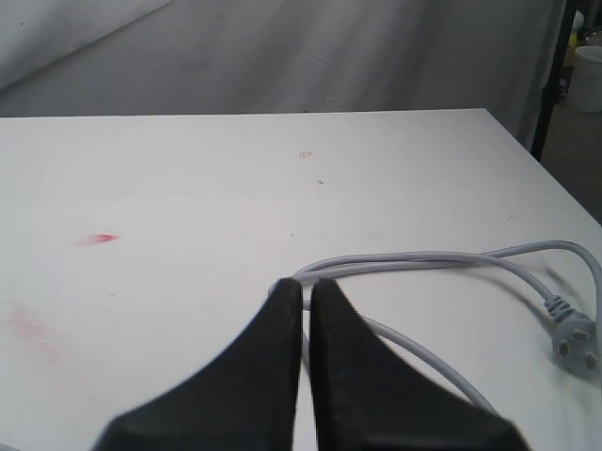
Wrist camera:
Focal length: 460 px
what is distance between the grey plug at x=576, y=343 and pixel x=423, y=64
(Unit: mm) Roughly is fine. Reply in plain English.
Close to 743 millimeters.

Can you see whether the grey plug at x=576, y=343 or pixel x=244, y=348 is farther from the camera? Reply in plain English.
Looks like the grey plug at x=576, y=343.

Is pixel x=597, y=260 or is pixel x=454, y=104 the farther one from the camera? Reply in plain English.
Pixel x=454, y=104 sits farther back.

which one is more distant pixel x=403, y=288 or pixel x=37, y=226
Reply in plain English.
The more distant is pixel x=37, y=226.

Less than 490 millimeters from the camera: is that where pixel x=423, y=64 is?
no

